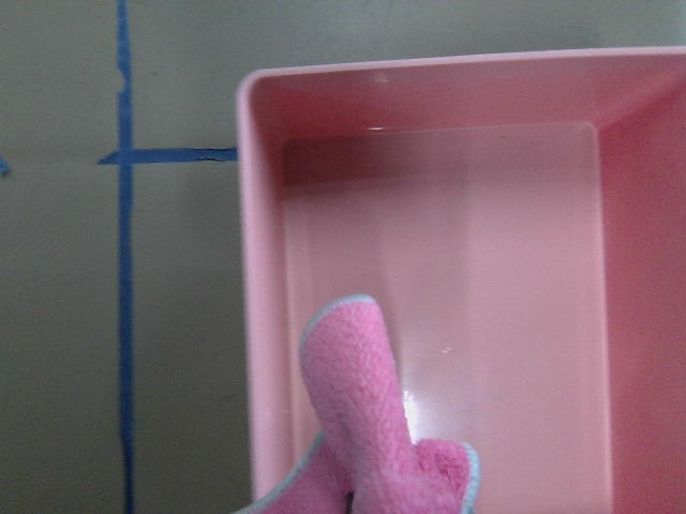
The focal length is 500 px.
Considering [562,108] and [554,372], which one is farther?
[554,372]

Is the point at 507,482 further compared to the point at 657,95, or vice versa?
the point at 507,482

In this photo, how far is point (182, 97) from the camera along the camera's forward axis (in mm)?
335

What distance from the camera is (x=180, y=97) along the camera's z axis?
13.20 inches

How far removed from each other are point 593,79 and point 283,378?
0.258m

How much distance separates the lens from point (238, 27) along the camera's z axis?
0.337 metres

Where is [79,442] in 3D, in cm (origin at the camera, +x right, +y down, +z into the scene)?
(-18.0, 12.8, 33.6)

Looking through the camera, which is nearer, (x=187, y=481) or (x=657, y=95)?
(x=657, y=95)

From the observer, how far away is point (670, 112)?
0.282 metres

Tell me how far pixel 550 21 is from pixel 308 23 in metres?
0.170

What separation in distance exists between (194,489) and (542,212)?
30.7cm

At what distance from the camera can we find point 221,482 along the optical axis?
0.338 m

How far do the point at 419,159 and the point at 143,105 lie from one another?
0.191 meters

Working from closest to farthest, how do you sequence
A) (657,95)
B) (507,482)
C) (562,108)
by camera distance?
(657,95) < (562,108) < (507,482)

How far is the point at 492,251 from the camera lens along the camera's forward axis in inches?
13.58

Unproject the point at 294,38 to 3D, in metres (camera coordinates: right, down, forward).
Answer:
(-0.034, -0.149, 0.339)

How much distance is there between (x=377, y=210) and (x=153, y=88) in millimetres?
173

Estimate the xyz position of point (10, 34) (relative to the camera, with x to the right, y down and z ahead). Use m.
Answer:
(-0.224, -0.148, 0.330)

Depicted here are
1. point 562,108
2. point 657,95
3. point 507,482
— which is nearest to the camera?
point 657,95

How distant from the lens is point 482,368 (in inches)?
13.56

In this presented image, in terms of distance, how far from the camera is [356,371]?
0.161m

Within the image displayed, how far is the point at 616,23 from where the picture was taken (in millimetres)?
350

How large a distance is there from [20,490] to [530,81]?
42.1cm
